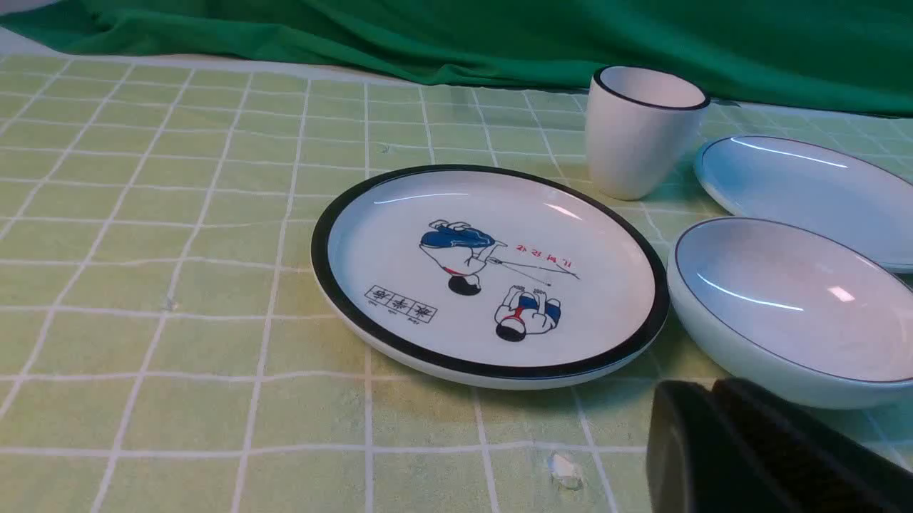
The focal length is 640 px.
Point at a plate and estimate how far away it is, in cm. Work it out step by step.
Location: (489, 276)
Opposite edges: (312, 238), (665, 316)
Size in pixels = sqrt((665 - 312)^2 + (316 - 238)^2) = 362 px
Physical size ≈ 18.2 cm
Distance from the camera = focal length * physical size / size in pixels = 640 * 18.2 / 362 = 32.2 cm
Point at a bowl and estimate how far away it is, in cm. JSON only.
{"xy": [794, 311], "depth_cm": 36.4}
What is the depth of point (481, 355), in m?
0.300
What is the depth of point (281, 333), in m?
0.303
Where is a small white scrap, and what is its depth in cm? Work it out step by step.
Location: (562, 467)
Opposite edges: (548, 460), (583, 482)
Size in pixels = sqrt((583 - 548)^2 + (482 - 460)^2) = 41 px
Physical size ≈ 1.6 cm
Distance from the camera = focal length * physical size / size in pixels = 640 * 1.6 / 41 = 25.0 cm
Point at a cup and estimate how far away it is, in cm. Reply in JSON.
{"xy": [645, 104], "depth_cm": 39.5}
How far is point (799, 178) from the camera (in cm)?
49.4
